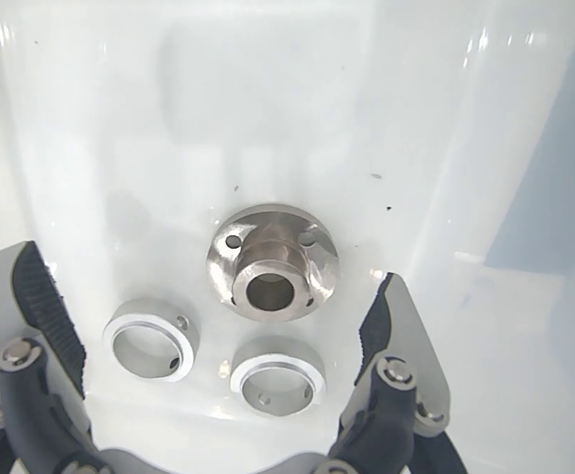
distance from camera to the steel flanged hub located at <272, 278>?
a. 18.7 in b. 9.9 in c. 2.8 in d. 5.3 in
d
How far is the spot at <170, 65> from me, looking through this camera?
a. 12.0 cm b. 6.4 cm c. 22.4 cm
a
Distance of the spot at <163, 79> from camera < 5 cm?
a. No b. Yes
a
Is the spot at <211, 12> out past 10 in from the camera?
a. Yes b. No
b
